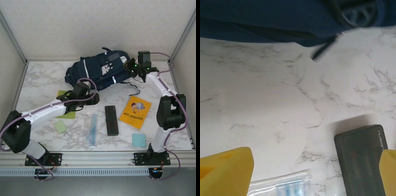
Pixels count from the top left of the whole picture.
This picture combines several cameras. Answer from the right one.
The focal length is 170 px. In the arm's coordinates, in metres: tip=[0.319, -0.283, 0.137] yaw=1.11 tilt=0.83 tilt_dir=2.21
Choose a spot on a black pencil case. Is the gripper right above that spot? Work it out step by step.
Black pencil case: at (362, 168)
Spot straight below the gripper: (271, 159)
Error right in the picture ≈ 0.110 m
Error up in the picture ≈ -0.012 m
Picture right, in the arm's axes = (cos(yaw), sin(yaw)) = (cos(1.11), sin(1.11)) = (0.445, 0.896)
Picture up, in the arm's axes = (-sin(yaw), cos(yaw)) = (-0.896, 0.445)
Move = error right · picture right + error up · picture up = 0.110 · (0.445, 0.896) + (-0.012) · (-0.896, 0.445) = (0.060, 0.093) m
Target = tip + move = (0.319, -0.283) + (0.060, 0.093) = (0.379, -0.190) m
Distance to move = √(0.060² + 0.093²) = 0.111 m
Lined up (within 0.02 m)? 0.111 ≥ 0.02, so no
